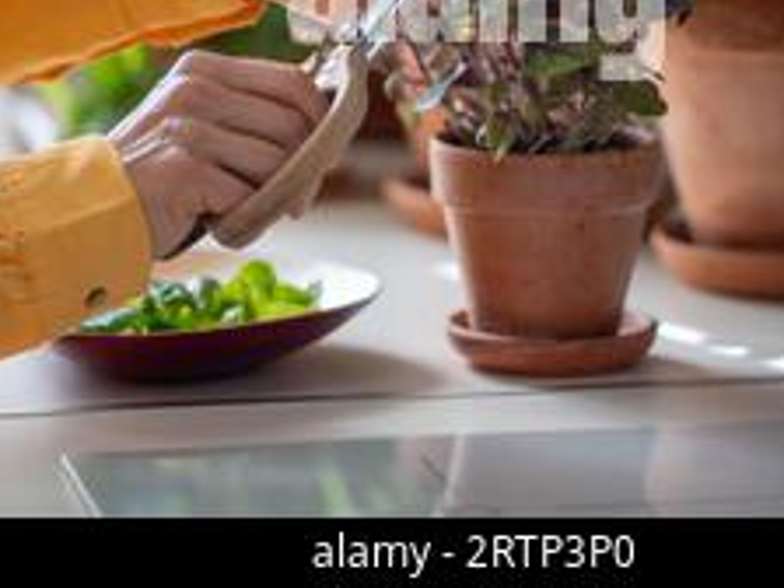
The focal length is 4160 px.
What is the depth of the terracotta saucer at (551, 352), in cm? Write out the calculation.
Opposite edges: (449, 340), (655, 341)
Actual span ≈ 11.4 cm
Span in pixels = √((655 - 449)² + (341 - 340)²) = 206 px
Depth = focal length · actual span / span in pixels = 4160 · 11.4 / 206 = 230.2 cm
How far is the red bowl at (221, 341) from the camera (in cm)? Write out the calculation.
Opposite edges: (80, 364), (364, 270)
Actual span ≈ 16.6 cm
Span in pixels = √((364 - 80)² + (364 - 270)²) = 299 px
Depth = focal length · actual span / span in pixels = 4160 · 16.6 / 299 = 231.0 cm
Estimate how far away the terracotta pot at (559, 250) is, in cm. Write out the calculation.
Opposite edges: (430, 179), (662, 179)
Actual span ≈ 12.9 cm
Span in pixels = 662 - 430 = 232 px
Depth = focal length · actual span / span in pixels = 4160 · 12.9 / 232 = 231.3 cm
